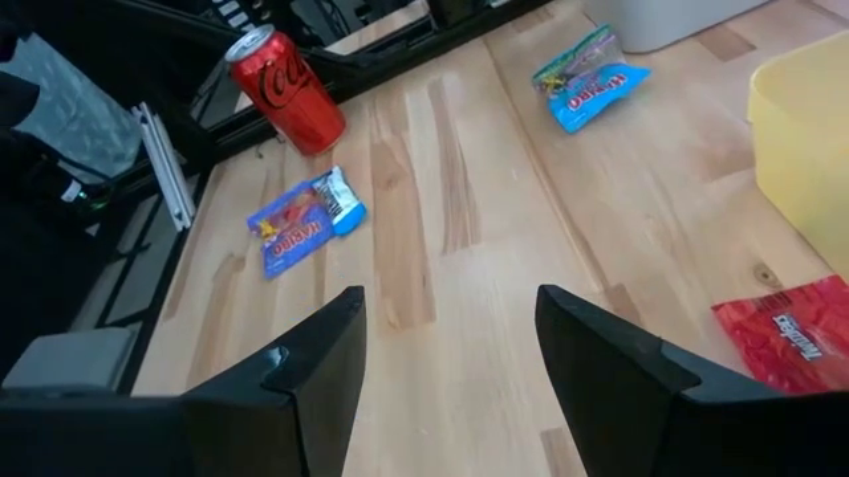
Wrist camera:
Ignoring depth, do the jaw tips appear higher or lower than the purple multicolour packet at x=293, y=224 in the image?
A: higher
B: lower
B
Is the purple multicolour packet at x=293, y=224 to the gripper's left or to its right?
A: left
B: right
A
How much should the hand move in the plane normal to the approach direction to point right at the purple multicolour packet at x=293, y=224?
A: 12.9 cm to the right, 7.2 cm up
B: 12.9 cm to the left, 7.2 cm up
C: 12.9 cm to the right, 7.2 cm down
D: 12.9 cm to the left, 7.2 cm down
D
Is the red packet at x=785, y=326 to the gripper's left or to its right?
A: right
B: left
A
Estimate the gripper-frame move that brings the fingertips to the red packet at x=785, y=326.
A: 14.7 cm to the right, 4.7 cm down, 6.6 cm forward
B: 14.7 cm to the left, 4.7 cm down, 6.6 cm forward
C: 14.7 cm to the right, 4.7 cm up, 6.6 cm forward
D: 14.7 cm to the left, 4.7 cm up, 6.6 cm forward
A
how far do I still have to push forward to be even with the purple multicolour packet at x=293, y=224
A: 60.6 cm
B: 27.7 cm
B
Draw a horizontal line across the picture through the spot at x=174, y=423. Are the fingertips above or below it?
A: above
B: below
A
